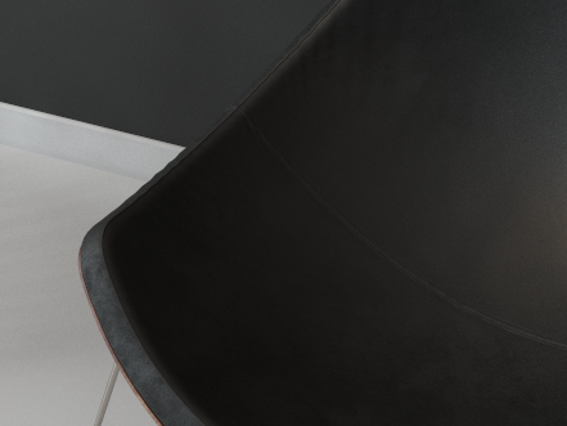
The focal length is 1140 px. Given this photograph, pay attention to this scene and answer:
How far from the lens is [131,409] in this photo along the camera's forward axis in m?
1.78

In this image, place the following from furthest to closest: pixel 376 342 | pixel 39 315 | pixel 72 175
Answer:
pixel 72 175 > pixel 39 315 > pixel 376 342

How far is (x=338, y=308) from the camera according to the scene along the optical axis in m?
1.56

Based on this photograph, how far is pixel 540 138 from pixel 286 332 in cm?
45

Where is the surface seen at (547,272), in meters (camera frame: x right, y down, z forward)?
(0.35, 0.08, 1.55)

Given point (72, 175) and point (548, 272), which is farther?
point (72, 175)

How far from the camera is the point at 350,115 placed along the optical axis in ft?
5.41

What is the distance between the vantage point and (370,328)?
1549 millimetres

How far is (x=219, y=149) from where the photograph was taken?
1577 mm

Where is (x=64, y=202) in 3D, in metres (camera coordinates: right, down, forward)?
(-0.42, -0.02, 2.15)

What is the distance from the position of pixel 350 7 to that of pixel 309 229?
319 millimetres

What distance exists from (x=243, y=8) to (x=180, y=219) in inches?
20.8

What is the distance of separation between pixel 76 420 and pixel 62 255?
1.26 feet

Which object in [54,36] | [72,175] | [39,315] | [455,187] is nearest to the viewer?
[455,187]

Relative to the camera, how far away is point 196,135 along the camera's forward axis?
211cm

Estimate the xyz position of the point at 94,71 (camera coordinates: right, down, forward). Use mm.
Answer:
(-352, -263, 2091)

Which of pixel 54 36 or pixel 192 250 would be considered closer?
pixel 192 250

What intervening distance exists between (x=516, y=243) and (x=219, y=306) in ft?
1.38

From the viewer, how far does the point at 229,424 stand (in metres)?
1.31

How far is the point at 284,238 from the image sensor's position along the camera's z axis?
1592 millimetres

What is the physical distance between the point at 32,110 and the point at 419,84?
0.88 meters

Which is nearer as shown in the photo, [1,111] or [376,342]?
[376,342]

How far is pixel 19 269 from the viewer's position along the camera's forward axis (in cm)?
200
